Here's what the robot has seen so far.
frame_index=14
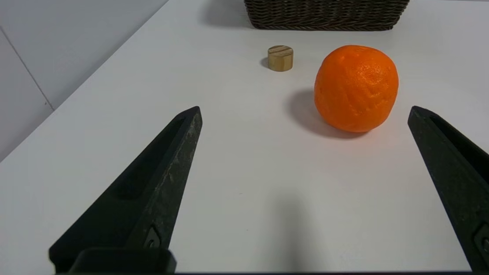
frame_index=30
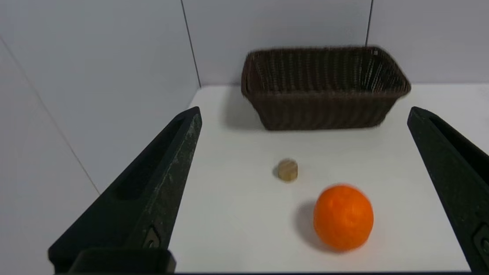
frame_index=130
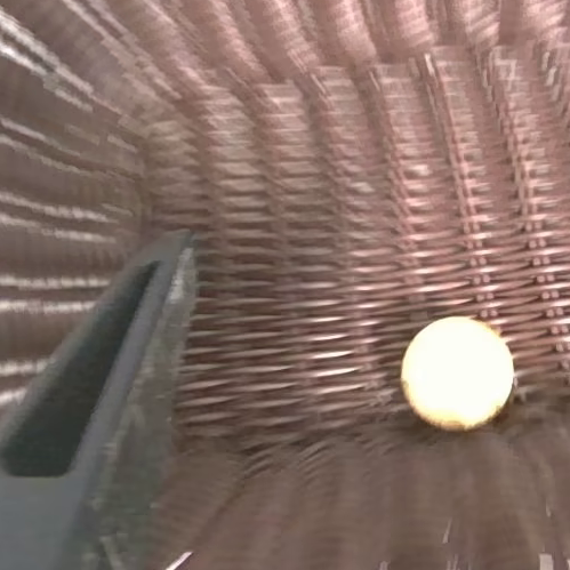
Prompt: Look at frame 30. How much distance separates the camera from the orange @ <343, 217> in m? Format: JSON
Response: {"estimate_m": 0.321}

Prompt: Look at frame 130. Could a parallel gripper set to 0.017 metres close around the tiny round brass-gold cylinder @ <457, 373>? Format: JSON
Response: {"estimate": false}

